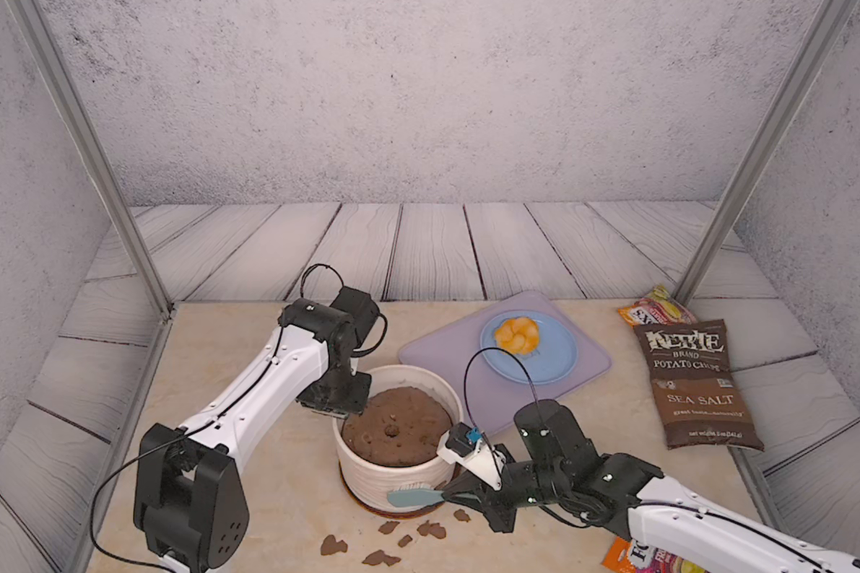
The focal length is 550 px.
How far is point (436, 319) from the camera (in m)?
1.217
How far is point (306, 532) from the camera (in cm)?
90.0
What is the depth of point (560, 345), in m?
1.135
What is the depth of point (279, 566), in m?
0.864
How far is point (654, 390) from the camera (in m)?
1.069
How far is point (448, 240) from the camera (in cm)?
113.9
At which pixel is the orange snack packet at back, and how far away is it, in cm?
(657, 307), 118.0 cm
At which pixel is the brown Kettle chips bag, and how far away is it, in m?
(687, 362), 1.073 m
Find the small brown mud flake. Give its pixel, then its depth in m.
(378, 556), 0.870 m
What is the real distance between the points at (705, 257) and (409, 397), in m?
0.717
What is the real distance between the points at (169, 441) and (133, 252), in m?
0.766
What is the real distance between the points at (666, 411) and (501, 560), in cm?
43.5
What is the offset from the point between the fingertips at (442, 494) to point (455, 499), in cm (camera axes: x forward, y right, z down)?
-1.4, 1.7, 0.2
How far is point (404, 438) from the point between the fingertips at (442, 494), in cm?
13.7
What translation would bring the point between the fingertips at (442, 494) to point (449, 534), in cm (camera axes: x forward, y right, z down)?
12.5, 2.3, 10.0
